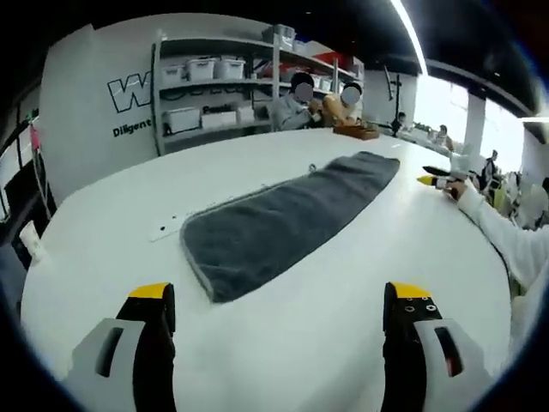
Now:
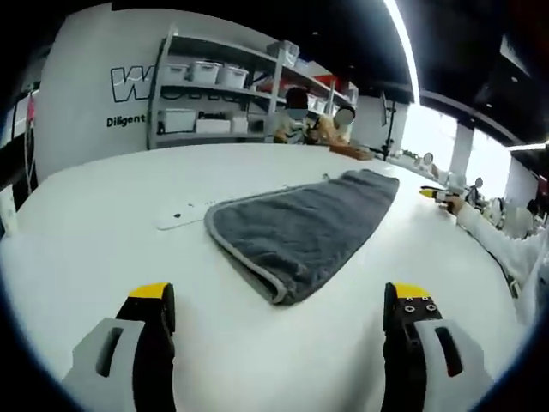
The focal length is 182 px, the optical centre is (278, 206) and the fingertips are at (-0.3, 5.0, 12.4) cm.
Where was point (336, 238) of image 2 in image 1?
[291, 242]
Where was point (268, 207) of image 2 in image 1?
[232, 214]
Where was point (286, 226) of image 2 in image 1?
[243, 233]
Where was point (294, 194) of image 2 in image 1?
[264, 195]
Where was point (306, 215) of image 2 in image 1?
[269, 219]
